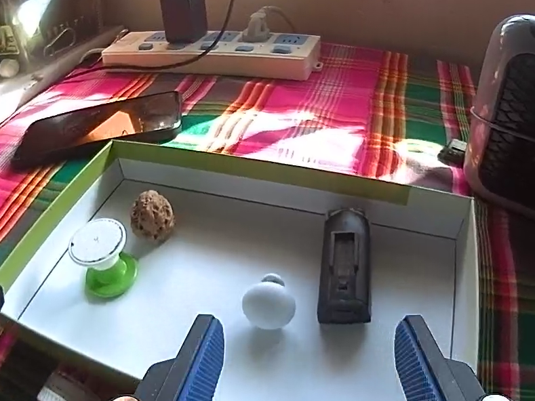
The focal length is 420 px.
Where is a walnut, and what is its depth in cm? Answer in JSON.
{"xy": [151, 215], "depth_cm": 22.6}
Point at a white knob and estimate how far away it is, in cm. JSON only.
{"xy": [268, 305], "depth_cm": 19.2}
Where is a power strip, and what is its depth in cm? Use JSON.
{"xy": [281, 59], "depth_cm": 39.4}
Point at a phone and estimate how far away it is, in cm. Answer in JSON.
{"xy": [99, 132], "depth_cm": 32.0}
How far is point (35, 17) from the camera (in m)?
0.43
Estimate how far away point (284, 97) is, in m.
0.38
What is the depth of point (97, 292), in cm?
21.2
